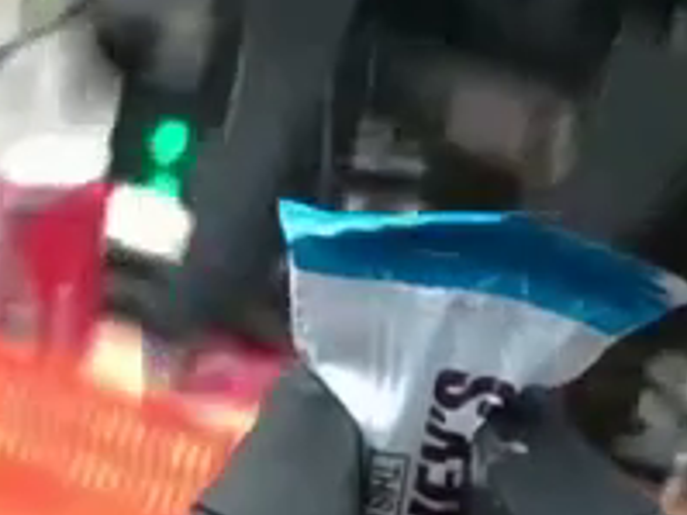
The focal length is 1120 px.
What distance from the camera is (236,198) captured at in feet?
0.535

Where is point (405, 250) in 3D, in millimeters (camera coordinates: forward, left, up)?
(94, -5, 1)

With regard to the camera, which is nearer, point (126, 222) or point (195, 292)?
point (195, 292)

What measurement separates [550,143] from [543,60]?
0.014 m

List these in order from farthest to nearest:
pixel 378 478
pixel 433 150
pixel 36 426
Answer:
pixel 36 426, pixel 433 150, pixel 378 478

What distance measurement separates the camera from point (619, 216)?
163 millimetres

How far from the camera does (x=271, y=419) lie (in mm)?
91

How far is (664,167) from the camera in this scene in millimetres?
163

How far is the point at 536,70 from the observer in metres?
0.194

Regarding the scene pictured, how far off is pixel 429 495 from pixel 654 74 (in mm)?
98

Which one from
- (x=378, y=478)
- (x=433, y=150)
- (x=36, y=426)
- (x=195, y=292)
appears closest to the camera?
(x=378, y=478)

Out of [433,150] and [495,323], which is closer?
[495,323]

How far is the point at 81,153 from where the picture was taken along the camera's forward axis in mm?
612

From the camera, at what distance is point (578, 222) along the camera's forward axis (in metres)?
0.163

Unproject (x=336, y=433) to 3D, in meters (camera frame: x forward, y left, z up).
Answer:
(0.089, 0.001, -0.014)

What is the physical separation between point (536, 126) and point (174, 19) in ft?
0.224

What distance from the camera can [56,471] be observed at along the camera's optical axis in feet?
1.797

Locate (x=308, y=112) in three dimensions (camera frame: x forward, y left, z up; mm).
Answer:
(175, 6, 23)

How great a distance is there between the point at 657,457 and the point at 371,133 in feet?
1.655

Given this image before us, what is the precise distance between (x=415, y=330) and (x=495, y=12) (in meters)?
0.117

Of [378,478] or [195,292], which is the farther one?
[195,292]

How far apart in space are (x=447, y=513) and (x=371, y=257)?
0.024m

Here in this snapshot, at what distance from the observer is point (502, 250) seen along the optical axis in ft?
0.310
